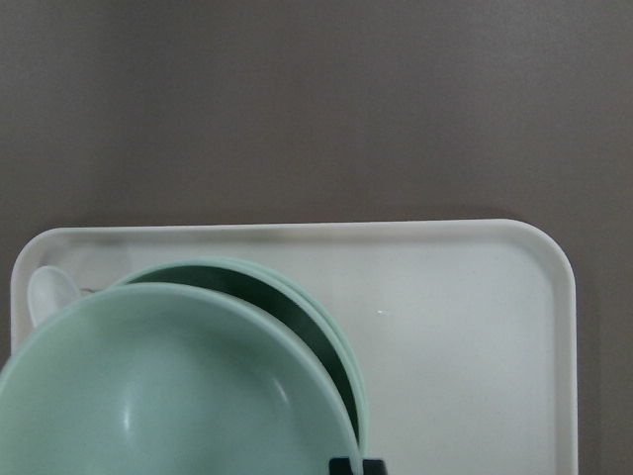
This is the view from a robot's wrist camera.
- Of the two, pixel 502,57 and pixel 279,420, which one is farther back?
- Pixel 502,57
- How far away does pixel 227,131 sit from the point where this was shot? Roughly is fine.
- About 26 cm
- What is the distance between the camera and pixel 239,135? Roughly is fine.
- About 26 cm
